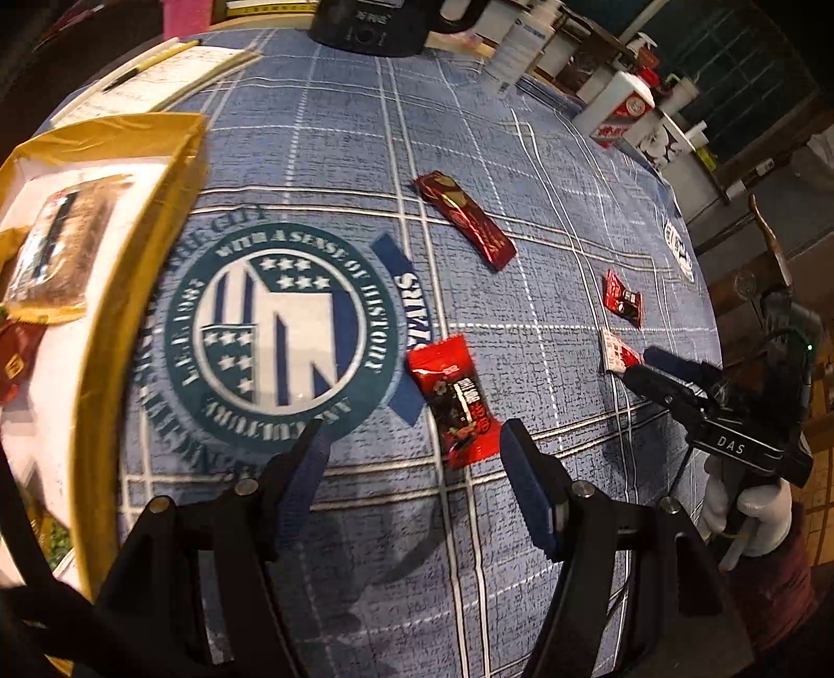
What horizontal direction, left or right, takes the red-and-white carton at <625, 112> to the red-and-black packet at <448, 401> in this picture? Format: JSON
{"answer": "left"}
With the camera as the reference point, is the red-and-white carton at <625, 112> farther or closer than the red-and-black packet at <448, 401>? Format: JSON
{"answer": "farther"}
quick one: does the long red bar move right or left to get to the red-and-white carton at <625, 112>? Format: JSON
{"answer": "right"}
Is the red-and-white carton at <625, 112> a place that the long red bar reaches by moving closer to the camera or farther from the camera? Format: JSON
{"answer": "farther"}
